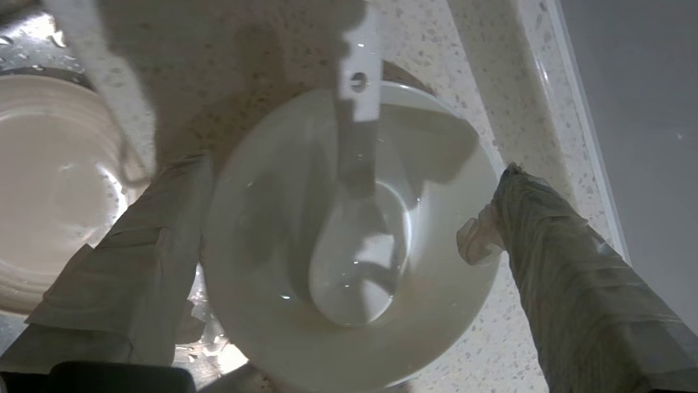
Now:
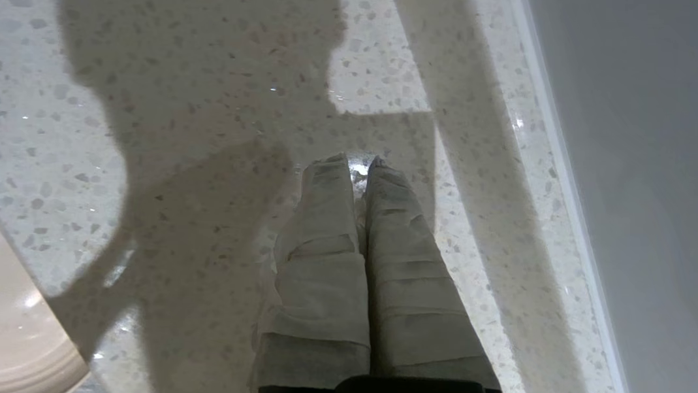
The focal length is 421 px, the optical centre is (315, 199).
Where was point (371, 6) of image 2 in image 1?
out of view
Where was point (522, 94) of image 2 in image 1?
out of view
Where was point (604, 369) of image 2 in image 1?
[595, 193]
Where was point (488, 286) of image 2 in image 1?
[494, 142]
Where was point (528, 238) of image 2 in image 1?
[524, 73]
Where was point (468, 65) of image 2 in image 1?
out of view
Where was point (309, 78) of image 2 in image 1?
out of view
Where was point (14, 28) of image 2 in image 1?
out of view
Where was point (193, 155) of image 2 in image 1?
[234, 11]
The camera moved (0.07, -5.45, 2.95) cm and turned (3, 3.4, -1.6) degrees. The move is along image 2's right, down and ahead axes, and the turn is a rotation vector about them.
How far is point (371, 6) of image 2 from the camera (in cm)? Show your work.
Same point in image 1: out of view, so can't triangulate
Depth ≈ 15.7 cm
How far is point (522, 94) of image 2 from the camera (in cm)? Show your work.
Same point in image 1: out of view, so can't triangulate
Depth ≈ 13.2 cm
